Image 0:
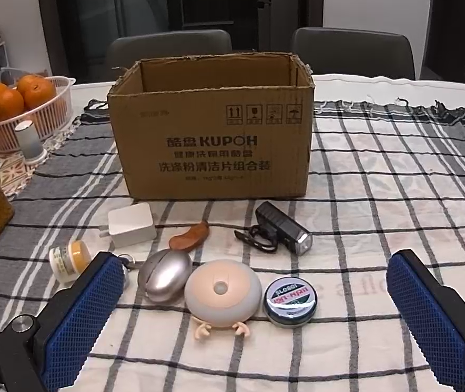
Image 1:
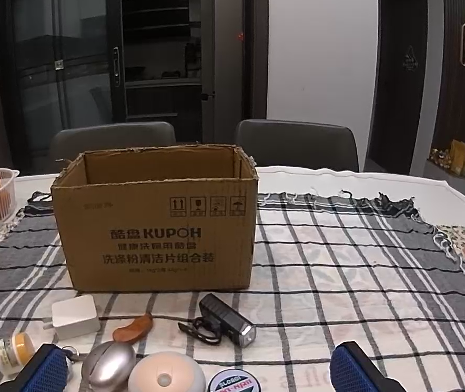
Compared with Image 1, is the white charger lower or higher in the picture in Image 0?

higher

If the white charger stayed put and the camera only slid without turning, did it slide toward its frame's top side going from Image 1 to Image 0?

no

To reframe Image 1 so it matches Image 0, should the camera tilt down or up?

down

